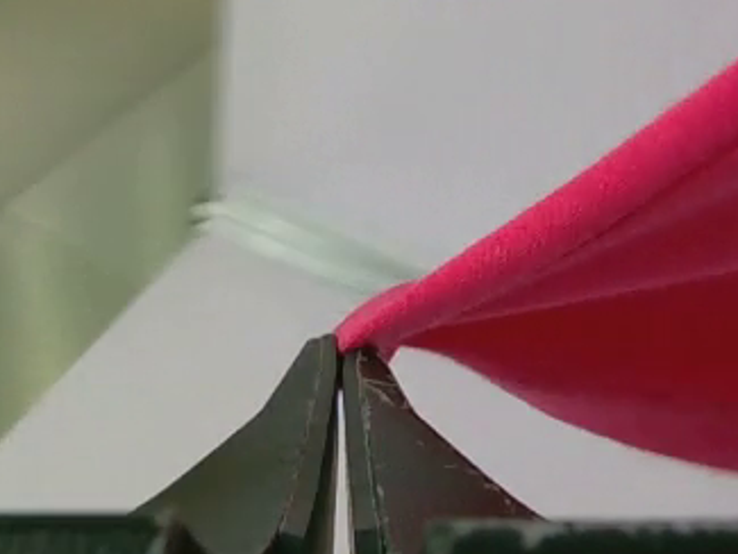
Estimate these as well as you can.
which nearer pixel [537, 175] vs pixel [37, 350]	Pixel [537, 175].
pixel [432, 17] distance from lens	567 mm.
nearer to lens (pixel [223, 241] / pixel [76, 101])	Pixel [223, 241].
pixel [191, 73] observed depth	749 mm.
depth at pixel [264, 500]	81 mm.
line length pixel [76, 101] to pixel [537, 175]	453 mm.
pixel [223, 241]–pixel [432, 17] distance	251 mm.
